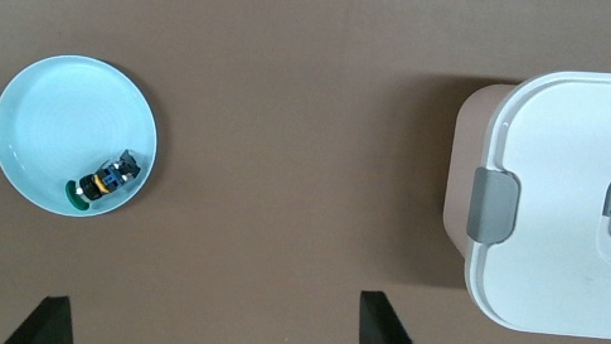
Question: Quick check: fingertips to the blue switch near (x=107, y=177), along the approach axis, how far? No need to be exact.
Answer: 36cm

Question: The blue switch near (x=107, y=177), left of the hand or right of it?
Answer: Left

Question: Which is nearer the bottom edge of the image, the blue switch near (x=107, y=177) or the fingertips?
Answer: The fingertips

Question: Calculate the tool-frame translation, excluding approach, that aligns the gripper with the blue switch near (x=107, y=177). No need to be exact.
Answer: Left 14cm; down 3cm

